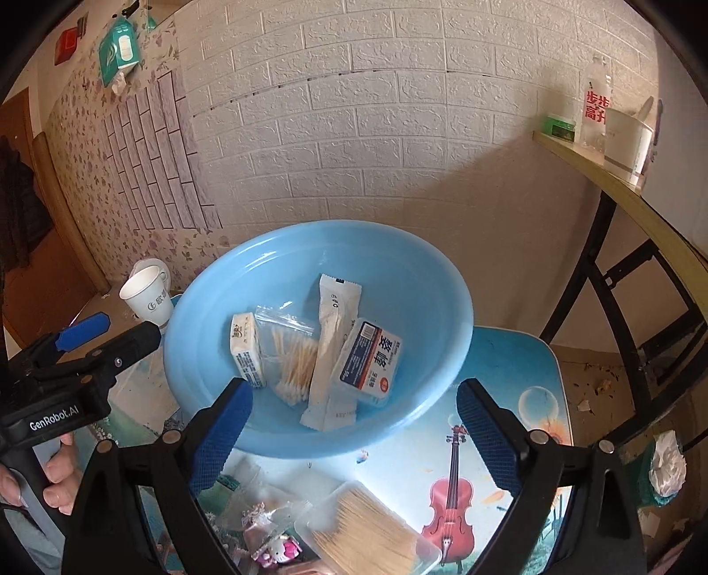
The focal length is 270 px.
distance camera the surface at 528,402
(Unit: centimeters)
21 cm
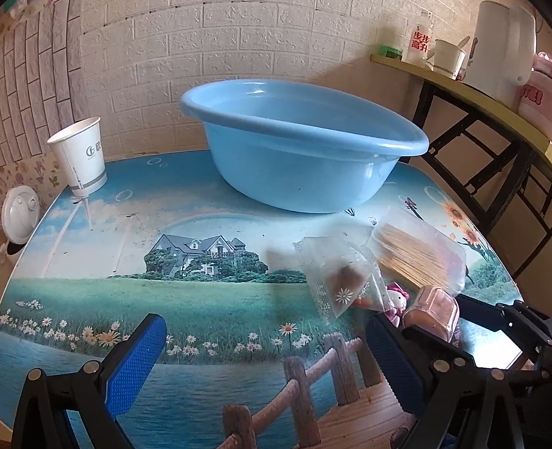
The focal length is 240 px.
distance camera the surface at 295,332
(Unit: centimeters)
14 cm
